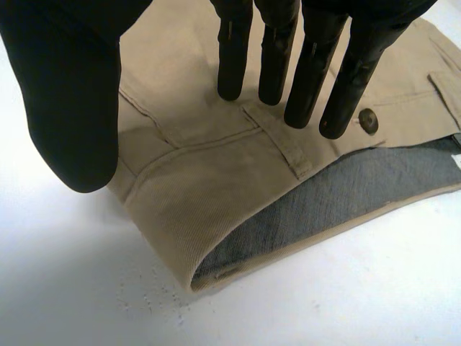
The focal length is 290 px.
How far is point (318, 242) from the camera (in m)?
0.143
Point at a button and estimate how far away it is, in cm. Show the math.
Position in the image: (369, 120)
Opposite edges: (362, 109), (374, 133)
Apparent size = √((374 - 362)² + (133 - 109)²) = 27 px
True size ≈ 1.8 cm
Distance from the camera = focal length × true size / apparent size = 290 × 1.8 / 27 = 19.3 cm
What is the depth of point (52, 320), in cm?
10.0
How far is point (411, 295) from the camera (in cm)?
14.8
